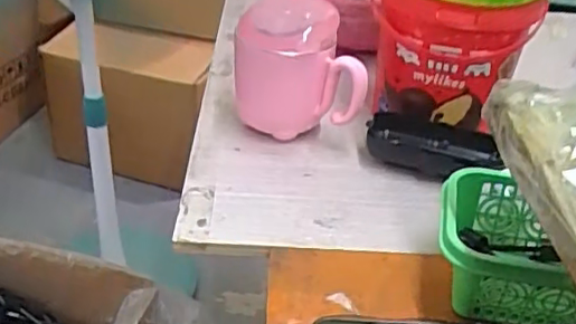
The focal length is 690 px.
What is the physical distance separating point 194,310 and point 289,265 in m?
0.401

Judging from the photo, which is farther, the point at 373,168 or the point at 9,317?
the point at 9,317

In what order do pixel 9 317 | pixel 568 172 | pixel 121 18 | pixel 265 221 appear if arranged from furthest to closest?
pixel 121 18
pixel 9 317
pixel 265 221
pixel 568 172

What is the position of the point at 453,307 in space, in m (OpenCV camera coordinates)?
(0.097, 0.086, 0.397)

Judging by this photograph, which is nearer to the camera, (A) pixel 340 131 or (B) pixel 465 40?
(B) pixel 465 40

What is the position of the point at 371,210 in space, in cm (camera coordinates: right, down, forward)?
(6.0, 3.5, 48.5)

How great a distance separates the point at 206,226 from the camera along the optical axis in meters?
0.459

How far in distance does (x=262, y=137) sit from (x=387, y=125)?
0.102m

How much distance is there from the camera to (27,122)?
1818 millimetres

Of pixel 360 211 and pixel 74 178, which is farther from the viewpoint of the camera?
pixel 74 178

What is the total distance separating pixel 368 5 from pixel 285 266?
0.933ft

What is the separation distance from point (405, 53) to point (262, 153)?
13.5cm

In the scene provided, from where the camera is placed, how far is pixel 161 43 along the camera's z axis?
1667mm

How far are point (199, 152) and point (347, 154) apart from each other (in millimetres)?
118

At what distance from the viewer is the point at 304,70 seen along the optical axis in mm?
541

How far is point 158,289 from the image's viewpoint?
78.7 centimetres

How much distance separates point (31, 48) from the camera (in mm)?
1737

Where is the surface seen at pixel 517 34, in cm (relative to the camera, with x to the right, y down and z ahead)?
(17.1, -9.5, 50.7)

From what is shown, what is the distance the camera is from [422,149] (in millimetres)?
540

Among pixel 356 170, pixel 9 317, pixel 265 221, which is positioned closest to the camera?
pixel 265 221

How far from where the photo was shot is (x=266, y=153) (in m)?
0.540

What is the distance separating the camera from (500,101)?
34.7 centimetres

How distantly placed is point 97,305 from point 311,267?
0.478 meters
